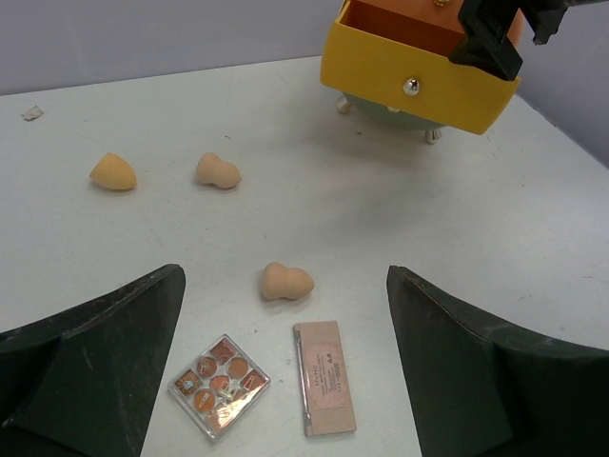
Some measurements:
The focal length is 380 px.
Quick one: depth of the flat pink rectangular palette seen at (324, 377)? 14.1 in.
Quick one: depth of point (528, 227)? 20.8 in.
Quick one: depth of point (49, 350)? 2.8 in.
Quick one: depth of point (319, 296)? 16.4 in.
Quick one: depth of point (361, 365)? 14.9 in.
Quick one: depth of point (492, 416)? 2.7 in.
